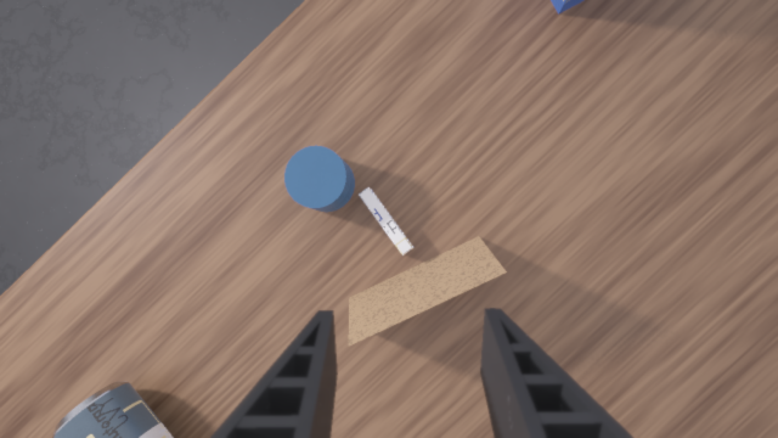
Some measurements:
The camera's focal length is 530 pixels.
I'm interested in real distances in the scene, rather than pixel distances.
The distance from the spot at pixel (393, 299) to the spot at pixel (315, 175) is 0.093 m.
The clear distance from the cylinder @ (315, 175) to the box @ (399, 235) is 0.006 m.
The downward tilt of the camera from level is 84°.
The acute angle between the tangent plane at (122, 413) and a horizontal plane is 61°.
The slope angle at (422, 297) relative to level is 69°.
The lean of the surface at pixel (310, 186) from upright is 90°.
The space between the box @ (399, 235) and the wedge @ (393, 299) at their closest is 0.010 m.
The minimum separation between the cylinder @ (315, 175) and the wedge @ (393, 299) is 0.059 m.
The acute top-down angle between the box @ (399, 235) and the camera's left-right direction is 54°.
